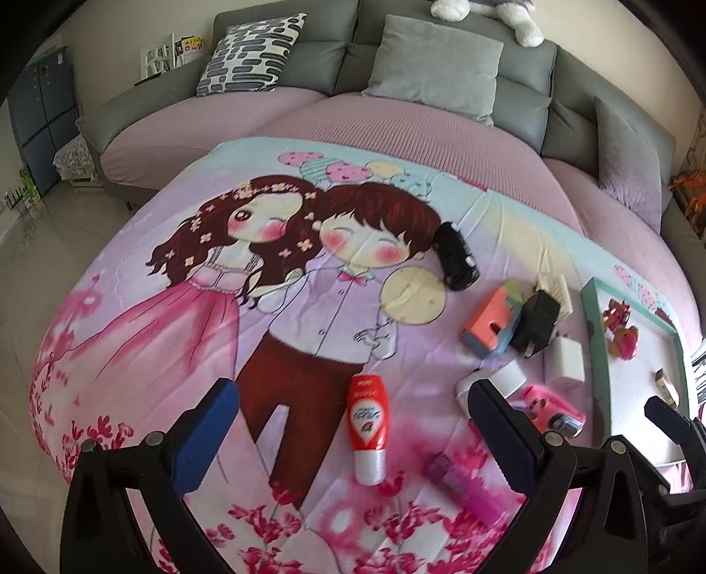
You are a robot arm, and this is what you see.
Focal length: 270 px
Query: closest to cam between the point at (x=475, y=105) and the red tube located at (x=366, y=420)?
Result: red tube located at (x=366, y=420)
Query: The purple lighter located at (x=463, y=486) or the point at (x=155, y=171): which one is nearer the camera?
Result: purple lighter located at (x=463, y=486)
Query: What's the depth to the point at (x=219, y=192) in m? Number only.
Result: 0.293
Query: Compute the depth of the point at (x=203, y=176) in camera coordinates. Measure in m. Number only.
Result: 0.318
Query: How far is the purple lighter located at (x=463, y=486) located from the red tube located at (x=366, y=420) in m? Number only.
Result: 0.086
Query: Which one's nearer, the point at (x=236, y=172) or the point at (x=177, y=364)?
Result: point at (x=177, y=364)
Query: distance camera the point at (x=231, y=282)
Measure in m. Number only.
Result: 0.226
